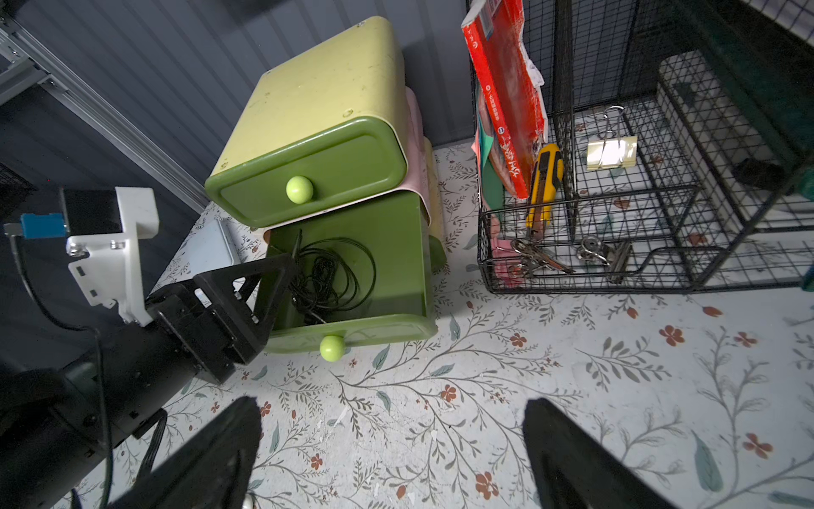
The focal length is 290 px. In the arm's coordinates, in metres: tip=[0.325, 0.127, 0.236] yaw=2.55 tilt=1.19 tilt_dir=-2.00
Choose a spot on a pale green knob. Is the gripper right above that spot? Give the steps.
Pale green knob: at (298, 188)
Going straight down, the gripper lands at: (490, 471)
Offset right in the picture: about -0.108 m
Offset up in the picture: about 0.184 m
Picture right, in the arm's axes = (cos(yaw), sin(yaw)) = (cos(2.55), sin(2.55)) = (-0.830, 0.558)
Picture up, in the arm's axes = (-sin(yaw), cos(yaw)) = (-0.558, -0.830)
Move = offset right * picture right + offset up * picture up = -0.108 * (-0.830, 0.558) + 0.184 * (-0.558, -0.830) = (-0.013, -0.213) m
Goal = tip + move = (0.325, 0.127) + (-0.013, -0.213) = (0.312, -0.086) m
Distance to move = sqrt((-0.013)^2 + (-0.213)^2) = 0.213 m
Lined up (within 0.02 m)? 0.213 >= 0.02, so no
